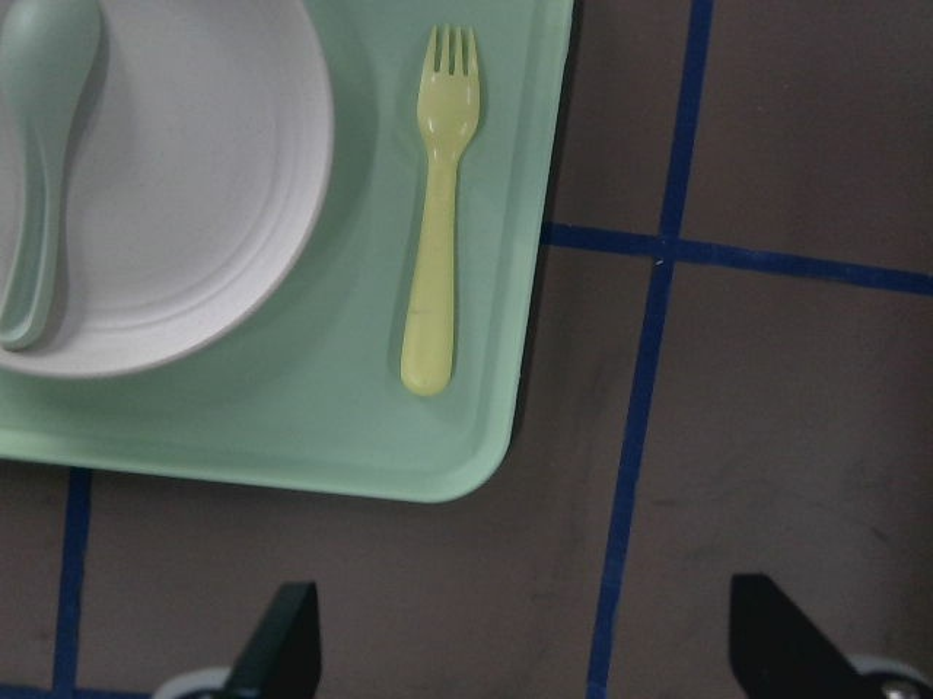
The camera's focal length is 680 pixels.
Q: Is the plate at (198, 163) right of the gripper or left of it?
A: left
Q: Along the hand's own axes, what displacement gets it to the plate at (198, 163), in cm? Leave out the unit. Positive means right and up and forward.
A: (-12.5, 12.3, 13.3)
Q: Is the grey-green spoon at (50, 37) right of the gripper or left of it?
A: left
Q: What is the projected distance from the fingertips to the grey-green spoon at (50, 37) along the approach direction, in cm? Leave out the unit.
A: 11.6
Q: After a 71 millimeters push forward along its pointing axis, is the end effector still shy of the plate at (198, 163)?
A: yes
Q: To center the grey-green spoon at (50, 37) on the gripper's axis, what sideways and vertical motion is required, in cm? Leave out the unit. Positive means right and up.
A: (-17.5, 16.8)
